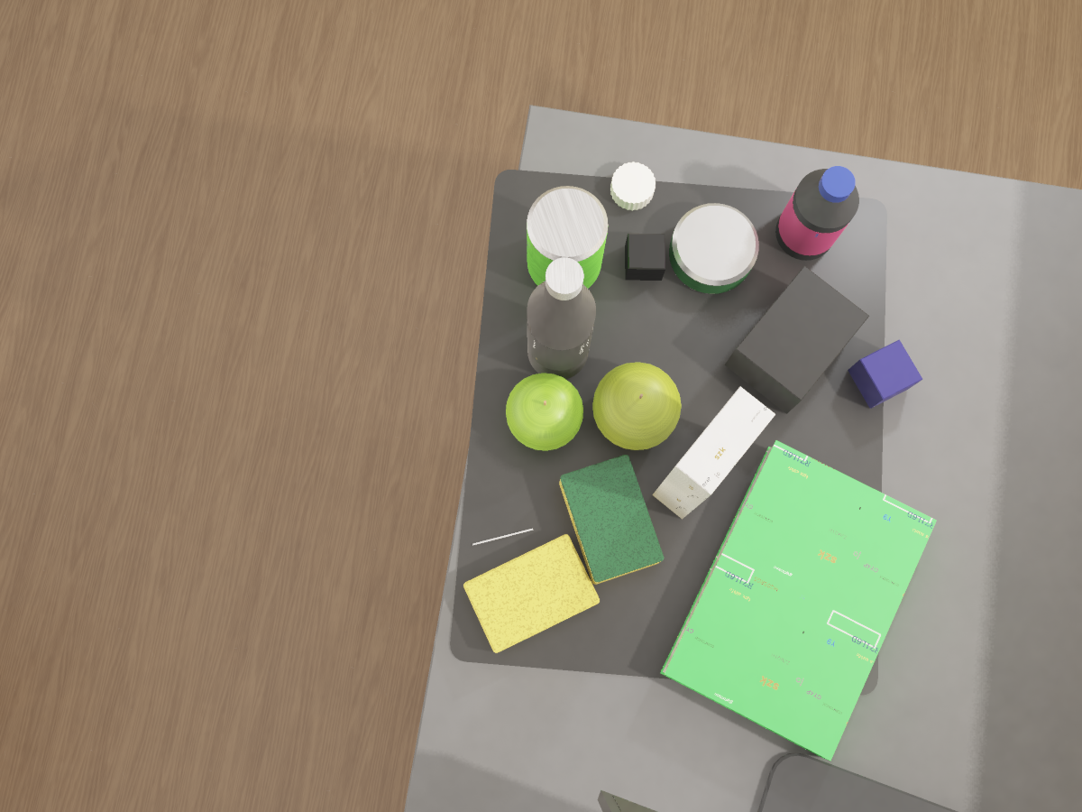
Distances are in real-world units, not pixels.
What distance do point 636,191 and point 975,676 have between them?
564mm

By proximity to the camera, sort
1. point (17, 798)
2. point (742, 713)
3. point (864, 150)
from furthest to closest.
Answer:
point (864, 150) > point (17, 798) > point (742, 713)

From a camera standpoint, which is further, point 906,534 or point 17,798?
point 17,798

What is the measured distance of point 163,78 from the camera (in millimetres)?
2122

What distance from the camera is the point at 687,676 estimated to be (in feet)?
3.34

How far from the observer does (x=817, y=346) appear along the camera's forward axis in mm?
1054

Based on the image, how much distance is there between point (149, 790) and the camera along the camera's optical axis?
185.9 cm

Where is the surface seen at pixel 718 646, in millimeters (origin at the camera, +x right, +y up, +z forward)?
(160, -217, 1024)

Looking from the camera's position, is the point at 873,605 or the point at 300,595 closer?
the point at 873,605

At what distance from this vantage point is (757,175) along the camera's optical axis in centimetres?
115.7

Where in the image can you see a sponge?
[531,593]

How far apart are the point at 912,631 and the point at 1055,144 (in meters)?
1.40

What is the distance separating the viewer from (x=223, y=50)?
7.007ft

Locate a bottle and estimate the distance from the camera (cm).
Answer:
(818, 213), 104.1 cm

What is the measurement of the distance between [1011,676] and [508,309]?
0.59 metres

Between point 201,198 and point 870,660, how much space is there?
5.000 ft

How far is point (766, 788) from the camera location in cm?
102.5

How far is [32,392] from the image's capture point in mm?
1996

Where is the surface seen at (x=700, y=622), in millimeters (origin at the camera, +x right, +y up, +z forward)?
(145, -196, 1028)
